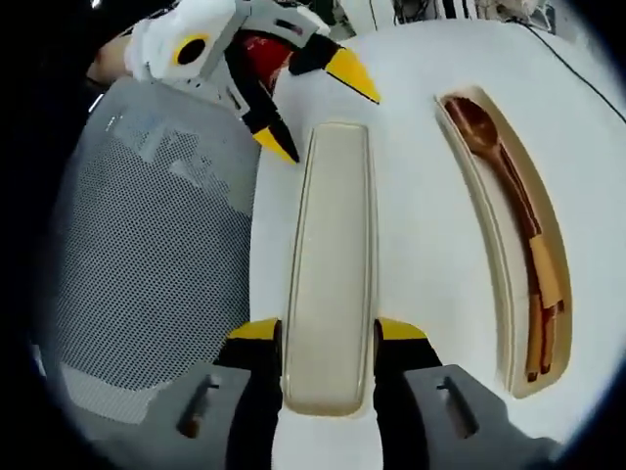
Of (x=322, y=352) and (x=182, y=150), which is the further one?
(x=182, y=150)

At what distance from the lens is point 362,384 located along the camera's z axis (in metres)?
0.101

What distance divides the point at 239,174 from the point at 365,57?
0.253 meters

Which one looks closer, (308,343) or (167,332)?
(308,343)

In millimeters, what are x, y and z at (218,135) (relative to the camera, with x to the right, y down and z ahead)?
(-134, -122, 224)

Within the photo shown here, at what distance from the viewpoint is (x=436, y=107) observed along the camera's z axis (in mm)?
149

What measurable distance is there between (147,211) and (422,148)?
26.2 centimetres

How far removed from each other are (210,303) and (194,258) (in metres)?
0.048

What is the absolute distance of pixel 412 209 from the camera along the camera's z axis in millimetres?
138

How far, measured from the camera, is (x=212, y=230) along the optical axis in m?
0.200

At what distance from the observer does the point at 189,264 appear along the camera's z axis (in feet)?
0.576

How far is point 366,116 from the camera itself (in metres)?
0.185

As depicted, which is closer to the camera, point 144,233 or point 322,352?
point 322,352

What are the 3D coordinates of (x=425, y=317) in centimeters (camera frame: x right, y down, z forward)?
(6.5, 5.6, 11.1)

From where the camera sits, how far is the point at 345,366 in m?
0.107

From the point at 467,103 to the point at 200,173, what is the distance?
0.904 feet

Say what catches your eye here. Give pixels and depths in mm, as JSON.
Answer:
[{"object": "wooden spoon", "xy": [489, 147], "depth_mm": 105}, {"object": "long cream case lid", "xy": [331, 264], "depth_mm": 132}]

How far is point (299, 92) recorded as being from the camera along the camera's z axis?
0.263 meters
